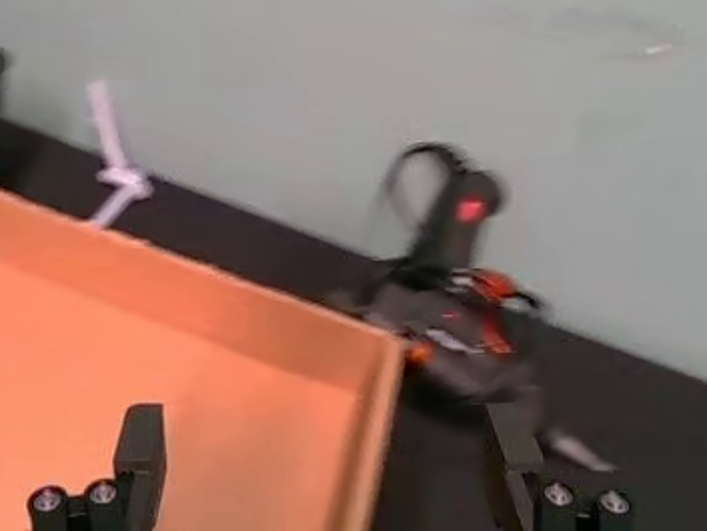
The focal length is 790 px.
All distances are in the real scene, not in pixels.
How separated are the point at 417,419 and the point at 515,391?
44 millimetres

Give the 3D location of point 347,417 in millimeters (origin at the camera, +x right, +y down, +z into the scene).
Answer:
(-3, 64, 343)

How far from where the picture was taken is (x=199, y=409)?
1.064ft

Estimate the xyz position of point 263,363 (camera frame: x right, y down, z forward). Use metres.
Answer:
(-0.040, 0.043, 0.352)

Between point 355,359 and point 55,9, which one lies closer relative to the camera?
point 355,359

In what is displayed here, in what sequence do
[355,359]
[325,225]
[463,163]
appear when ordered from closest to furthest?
[355,359]
[463,163]
[325,225]

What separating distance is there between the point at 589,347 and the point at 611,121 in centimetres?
12.1

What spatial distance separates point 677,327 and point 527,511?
0.29 metres

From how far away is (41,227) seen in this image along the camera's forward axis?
336mm

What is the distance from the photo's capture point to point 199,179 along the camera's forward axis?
1.429 ft

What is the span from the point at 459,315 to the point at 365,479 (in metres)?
0.10

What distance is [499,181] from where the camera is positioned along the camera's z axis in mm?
378

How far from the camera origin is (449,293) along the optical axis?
351 mm

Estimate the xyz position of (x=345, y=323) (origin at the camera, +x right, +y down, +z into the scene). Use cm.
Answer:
(-0.4, 2.4, 33.2)

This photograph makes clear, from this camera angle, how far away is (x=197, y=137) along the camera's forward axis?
0.42 metres

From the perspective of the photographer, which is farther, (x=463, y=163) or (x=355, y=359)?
(x=463, y=163)

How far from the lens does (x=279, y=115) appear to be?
1.312ft

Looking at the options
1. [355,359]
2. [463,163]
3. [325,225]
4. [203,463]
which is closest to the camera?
[203,463]

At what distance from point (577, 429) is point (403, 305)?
0.10 meters

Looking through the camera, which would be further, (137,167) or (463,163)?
(137,167)

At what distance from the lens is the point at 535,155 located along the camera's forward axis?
38.1cm

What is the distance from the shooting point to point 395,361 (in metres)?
0.32

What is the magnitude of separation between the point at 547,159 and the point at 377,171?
0.276ft
